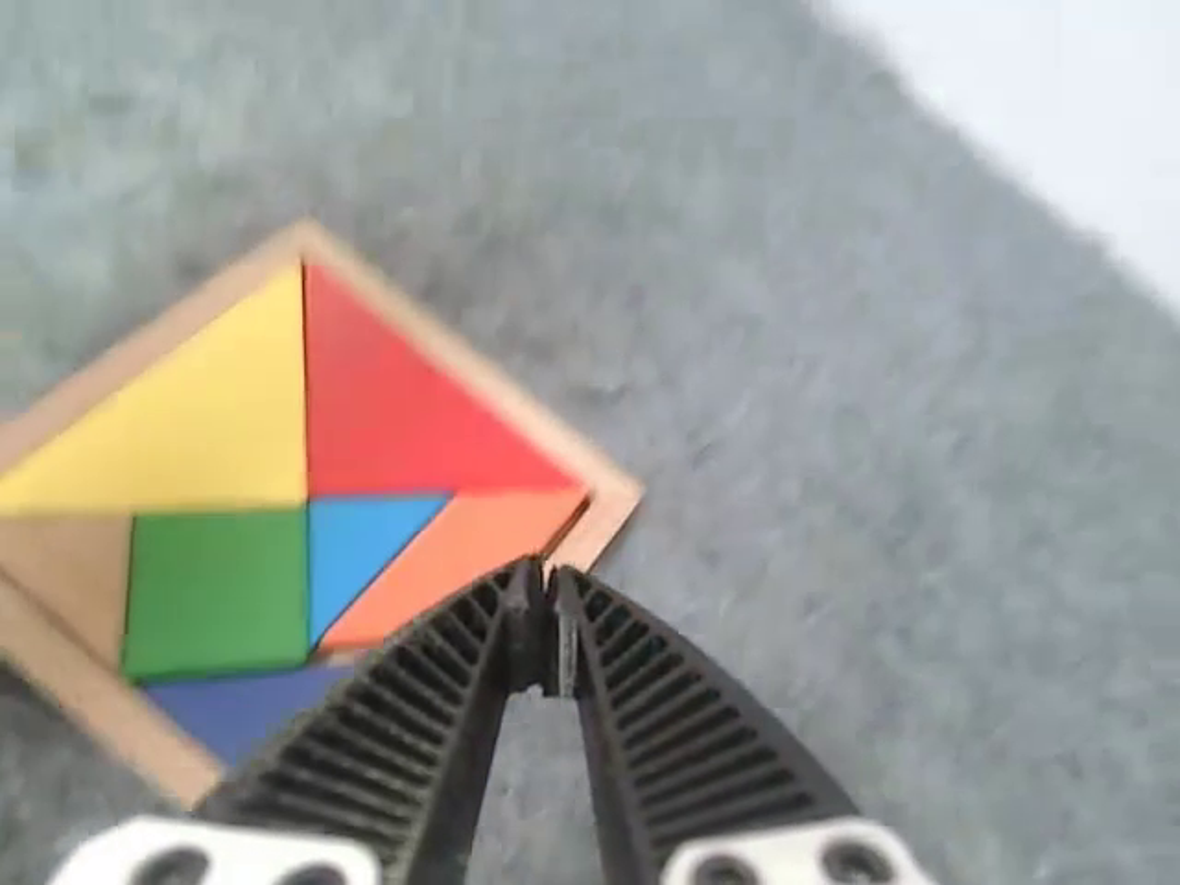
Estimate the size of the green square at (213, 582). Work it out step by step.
Real size ≈ 3.6 cm
Opposite edges: (210, 513), (217, 674)
Size in pixels = √((217 - 210)² + (674 - 513)²) = 161 px
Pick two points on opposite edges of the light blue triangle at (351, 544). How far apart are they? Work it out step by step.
Real size ≈ 2.3 cm
Opposite edges: (310, 505), (380, 571)
Size in pixels = √((380 - 310)² + (571 - 505)²) = 96 px
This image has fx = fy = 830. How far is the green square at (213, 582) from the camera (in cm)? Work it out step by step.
Distance from the camera = focal length × real size / size in pixels = 830 × 3.6 / 161 = 18.6 cm
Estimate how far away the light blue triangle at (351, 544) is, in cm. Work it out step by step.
Distance from the camera = focal length × real size / size in pixels = 830 × 2.3 / 96 = 19.9 cm
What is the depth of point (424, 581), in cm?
19.7
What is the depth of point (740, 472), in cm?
24.9
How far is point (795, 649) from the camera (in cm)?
22.9
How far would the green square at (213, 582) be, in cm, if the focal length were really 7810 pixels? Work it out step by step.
Distance from the camera = focal length × real size / size in pixels = 7810 × 3.6 / 161 = 174.6 cm
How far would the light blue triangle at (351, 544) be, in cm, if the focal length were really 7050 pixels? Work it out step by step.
Distance from the camera = focal length × real size / size in pixels = 7050 × 2.3 / 96 = 168.9 cm
